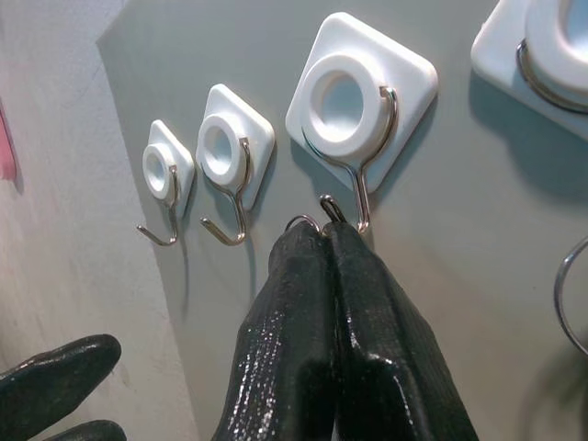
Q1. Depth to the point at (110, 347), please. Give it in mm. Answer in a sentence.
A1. By my estimate, the point at (110, 347) is 160mm from the camera.

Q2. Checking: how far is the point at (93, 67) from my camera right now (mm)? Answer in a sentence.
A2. Along the camera's viewing axis, the point at (93, 67) is 240mm out.

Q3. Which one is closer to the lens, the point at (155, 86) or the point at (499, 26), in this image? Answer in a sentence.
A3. Between the point at (155, 86) and the point at (499, 26), the one more in the foreground is the point at (499, 26).

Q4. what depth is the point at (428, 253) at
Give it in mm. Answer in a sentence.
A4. Relative to the camera, the point at (428, 253) sits at a depth of 103mm.

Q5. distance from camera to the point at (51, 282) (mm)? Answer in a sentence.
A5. From the lens, the point at (51, 282) is about 491mm away.

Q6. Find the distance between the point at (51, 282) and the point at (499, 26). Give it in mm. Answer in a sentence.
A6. The 3D distance between the point at (51, 282) and the point at (499, 26) comes to 566mm.

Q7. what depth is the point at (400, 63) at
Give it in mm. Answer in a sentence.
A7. The point at (400, 63) has a depth from the camera of 93mm.

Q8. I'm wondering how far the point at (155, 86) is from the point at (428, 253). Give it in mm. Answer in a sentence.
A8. A straight line from the point at (428, 253) to the point at (155, 86) would be 156mm long.

